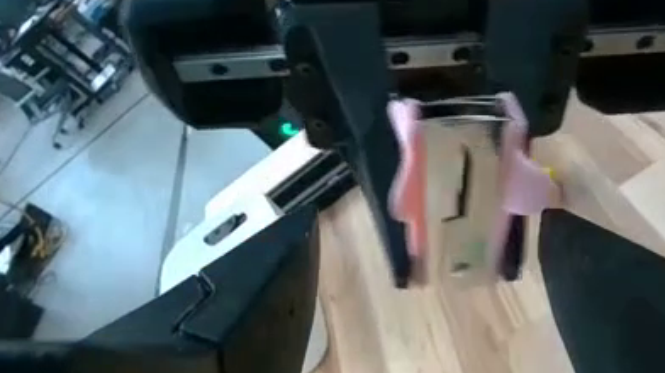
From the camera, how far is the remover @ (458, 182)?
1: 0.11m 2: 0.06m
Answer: 1
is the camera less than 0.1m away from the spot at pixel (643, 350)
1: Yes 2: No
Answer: 1
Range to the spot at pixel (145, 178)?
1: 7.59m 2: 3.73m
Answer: 2
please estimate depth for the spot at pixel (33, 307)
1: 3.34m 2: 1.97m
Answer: 1
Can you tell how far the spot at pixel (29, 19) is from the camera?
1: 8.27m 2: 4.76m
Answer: 2
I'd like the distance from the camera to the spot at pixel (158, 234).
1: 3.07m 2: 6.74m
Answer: 1
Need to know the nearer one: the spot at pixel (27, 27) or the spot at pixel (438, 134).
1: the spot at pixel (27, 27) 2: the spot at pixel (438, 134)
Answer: 2
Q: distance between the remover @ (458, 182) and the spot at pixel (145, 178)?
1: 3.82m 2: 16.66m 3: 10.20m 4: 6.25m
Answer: 1
